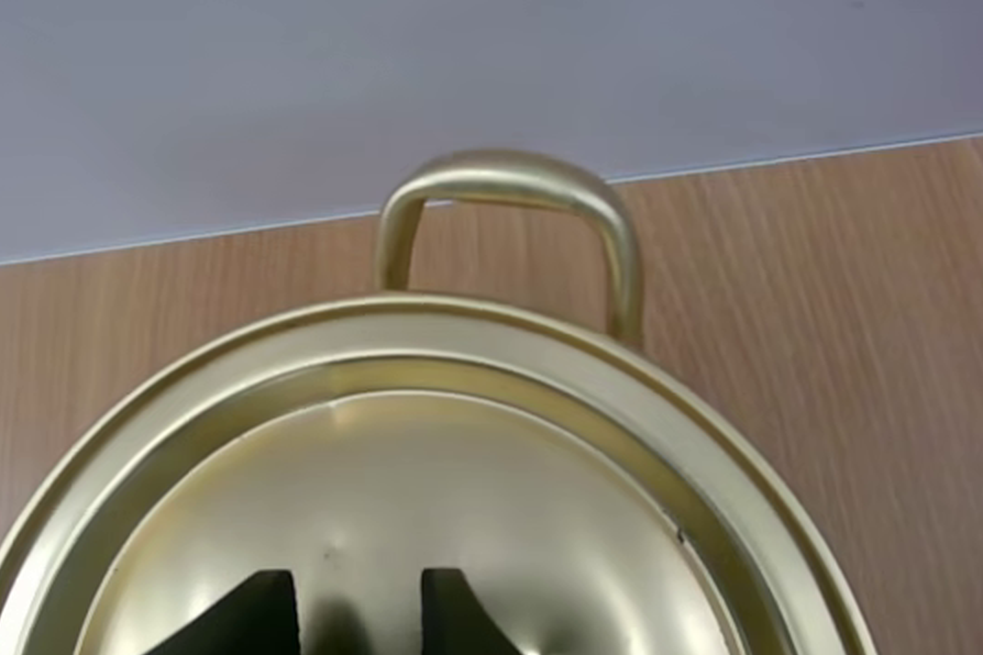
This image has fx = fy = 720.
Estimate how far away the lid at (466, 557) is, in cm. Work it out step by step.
True span: about 15.3 cm
Opposite edges: (34, 497), (857, 612)
Apparent span = sqrt((857 - 34)^2 + (612 - 497)^2) = 831 px
Distance = focal length * true span / apparent span = 720 * 15.3 / 831 = 13.3 cm
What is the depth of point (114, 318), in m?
0.236
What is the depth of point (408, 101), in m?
0.180
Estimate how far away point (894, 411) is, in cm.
19.0
